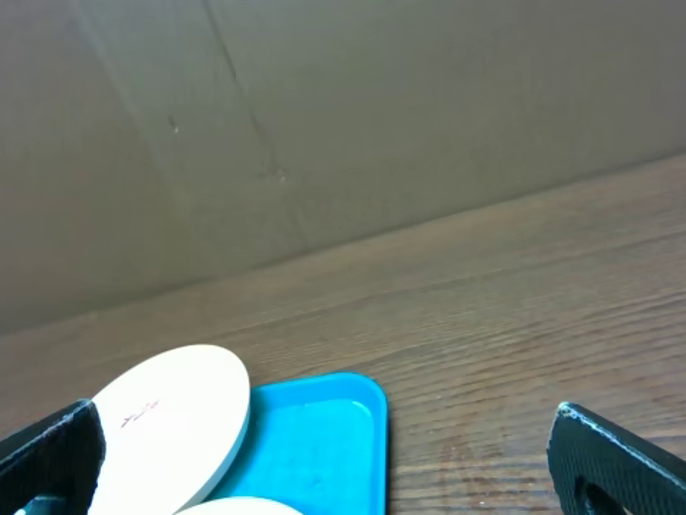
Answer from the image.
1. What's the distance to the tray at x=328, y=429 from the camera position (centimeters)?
34.9
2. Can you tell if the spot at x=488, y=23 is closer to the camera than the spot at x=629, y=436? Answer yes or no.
no
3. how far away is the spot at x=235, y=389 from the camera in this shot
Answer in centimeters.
37.9
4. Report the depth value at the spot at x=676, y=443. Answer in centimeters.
26.1
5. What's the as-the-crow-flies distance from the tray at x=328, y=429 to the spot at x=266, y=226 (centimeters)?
35.3
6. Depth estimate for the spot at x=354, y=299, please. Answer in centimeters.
50.8
